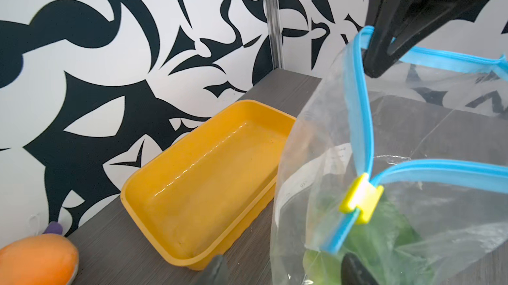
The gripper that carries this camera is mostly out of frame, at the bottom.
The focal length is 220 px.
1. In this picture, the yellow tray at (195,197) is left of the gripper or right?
I'd say left.
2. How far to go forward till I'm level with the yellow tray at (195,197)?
About 0.298 m, forward only.
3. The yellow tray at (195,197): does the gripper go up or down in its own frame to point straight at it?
You'd move down.
